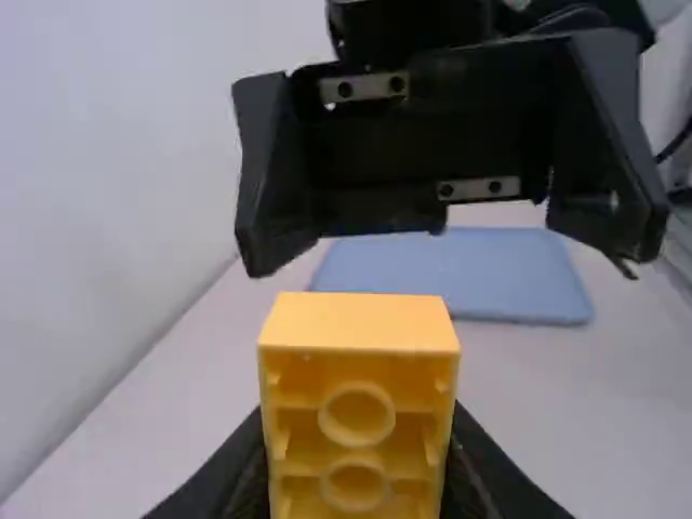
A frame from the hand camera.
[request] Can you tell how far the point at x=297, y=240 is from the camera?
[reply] Estimated at 14.2 centimetres.
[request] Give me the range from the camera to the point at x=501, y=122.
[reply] It's about 15.9 centimetres away.
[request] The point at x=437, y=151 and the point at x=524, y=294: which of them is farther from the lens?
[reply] The point at x=524, y=294 is the more distant one.
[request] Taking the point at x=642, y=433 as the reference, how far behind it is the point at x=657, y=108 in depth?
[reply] Close to 41.2 centimetres.
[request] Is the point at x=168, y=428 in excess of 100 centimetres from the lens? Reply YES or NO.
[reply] NO
